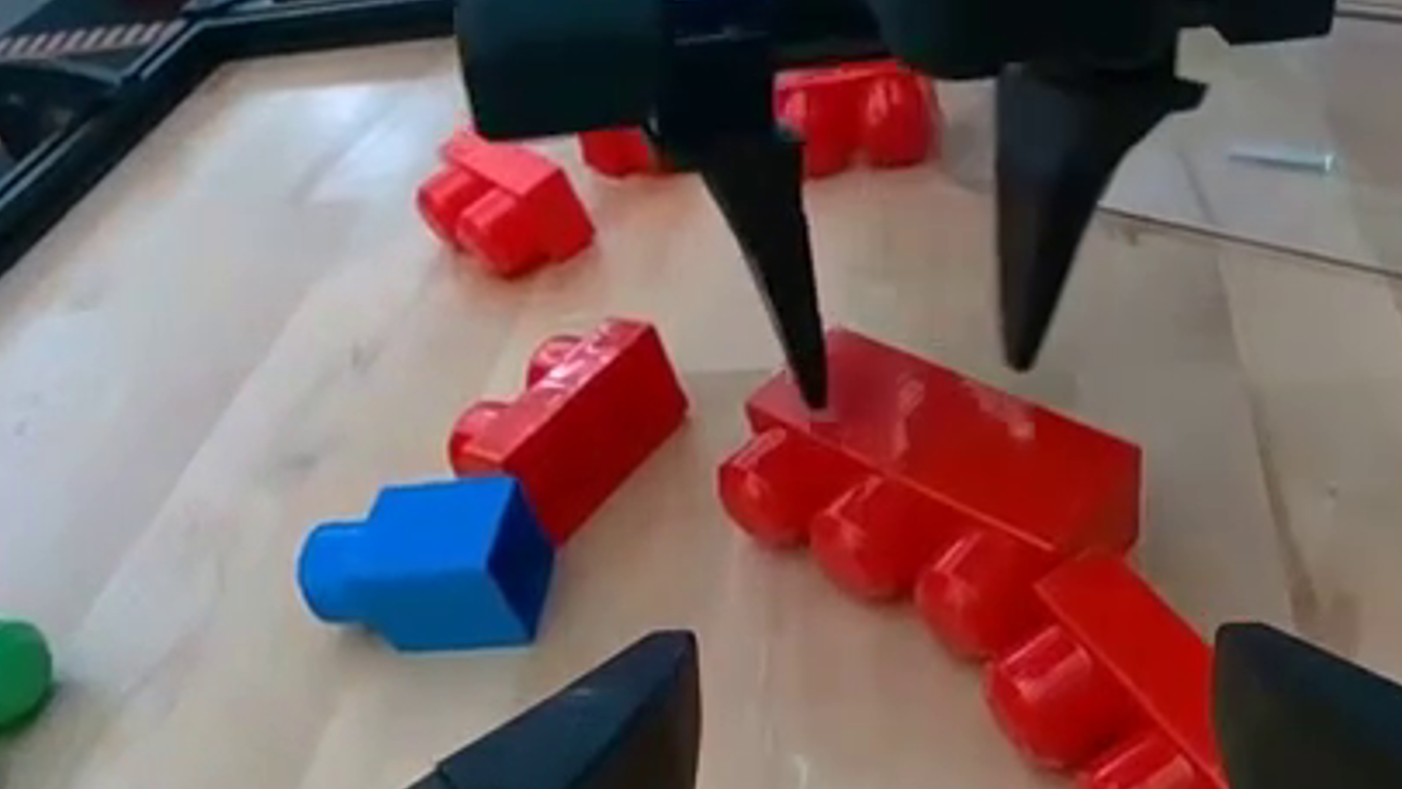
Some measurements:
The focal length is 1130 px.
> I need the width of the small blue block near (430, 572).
0.043 metres
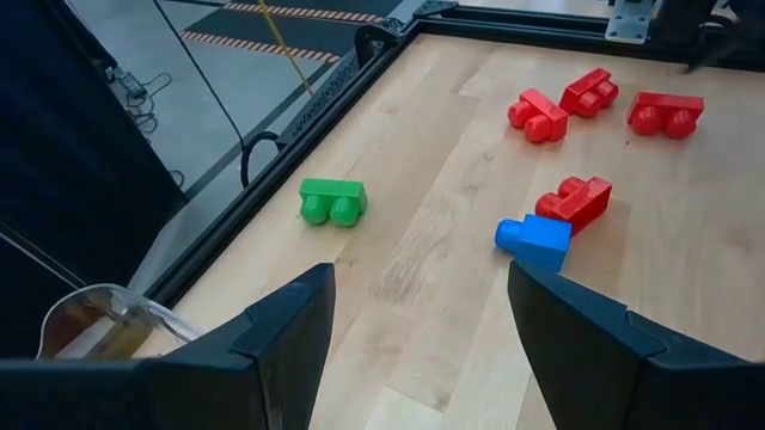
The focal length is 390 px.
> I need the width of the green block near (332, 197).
0.040 metres
